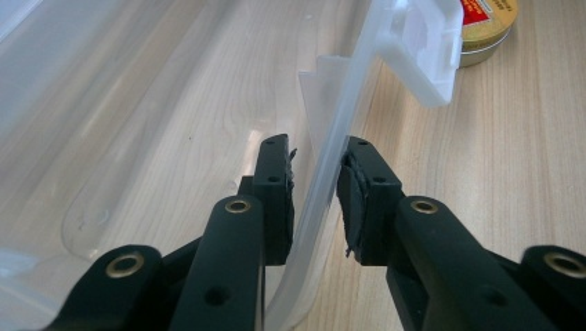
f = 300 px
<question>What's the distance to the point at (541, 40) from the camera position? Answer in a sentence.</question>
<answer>It's roughly 0.209 metres from the lens.</answer>
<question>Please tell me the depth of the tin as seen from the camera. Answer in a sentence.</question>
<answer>The depth is 0.191 metres.</answer>
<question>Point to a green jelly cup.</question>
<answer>I can't see the green jelly cup here.</answer>
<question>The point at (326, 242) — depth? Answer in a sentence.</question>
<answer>I'd say 0.169 metres.</answer>
